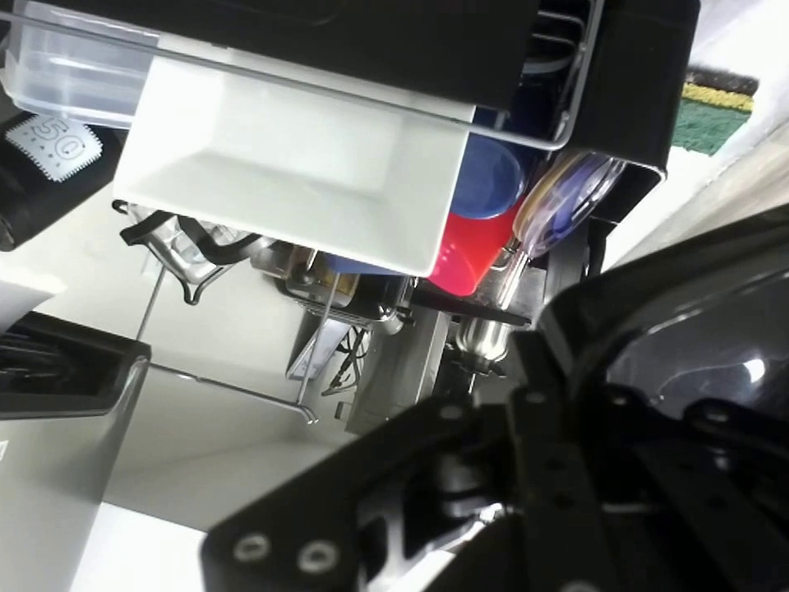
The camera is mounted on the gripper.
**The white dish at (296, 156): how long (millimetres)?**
181 millimetres

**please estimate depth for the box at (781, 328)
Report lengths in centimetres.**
17.6 centimetres

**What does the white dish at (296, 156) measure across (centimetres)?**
8.4 centimetres

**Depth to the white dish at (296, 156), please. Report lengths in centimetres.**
34.0 centimetres

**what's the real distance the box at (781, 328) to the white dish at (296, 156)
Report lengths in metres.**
0.259 metres

